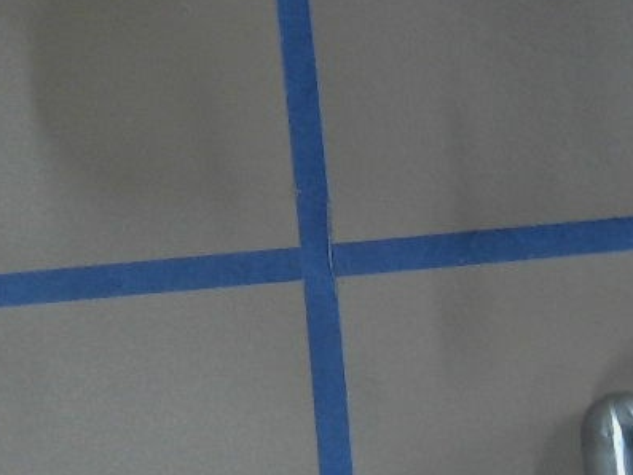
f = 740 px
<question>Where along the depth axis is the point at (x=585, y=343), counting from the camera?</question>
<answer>Roughly 20.9 cm.</answer>
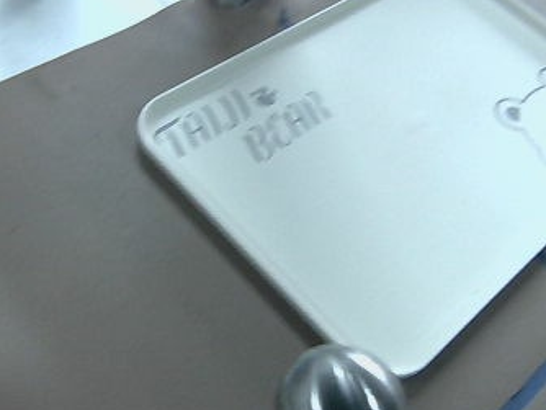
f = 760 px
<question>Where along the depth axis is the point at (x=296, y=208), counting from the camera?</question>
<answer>Roughly 52.8 cm.</answer>
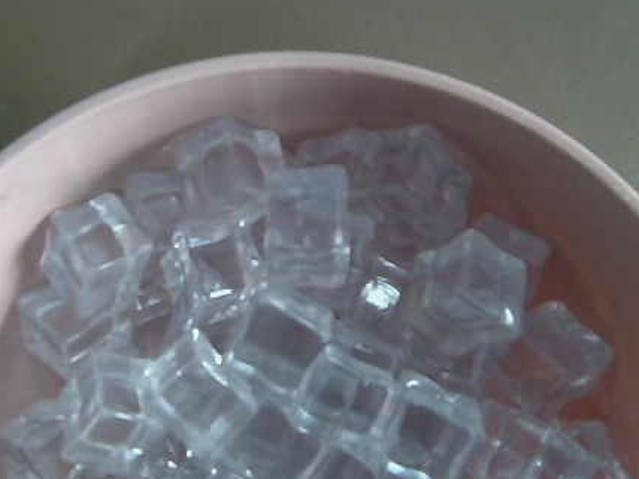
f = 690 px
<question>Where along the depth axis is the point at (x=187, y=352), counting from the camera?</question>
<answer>Roughly 18.3 cm.</answer>
